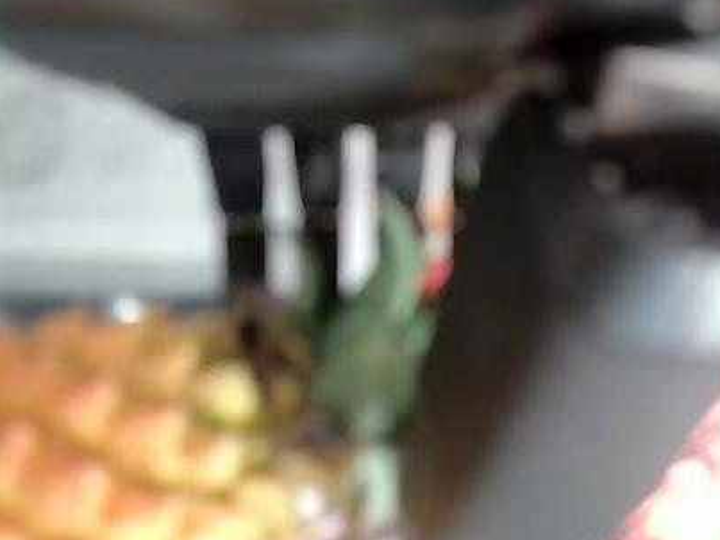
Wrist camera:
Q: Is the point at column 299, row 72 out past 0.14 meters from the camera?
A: no
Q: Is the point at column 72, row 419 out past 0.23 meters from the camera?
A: no
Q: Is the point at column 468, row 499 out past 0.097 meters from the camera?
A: no
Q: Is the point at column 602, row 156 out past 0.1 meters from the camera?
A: no
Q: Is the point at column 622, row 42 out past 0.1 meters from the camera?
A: no
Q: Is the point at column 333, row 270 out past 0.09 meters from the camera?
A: yes
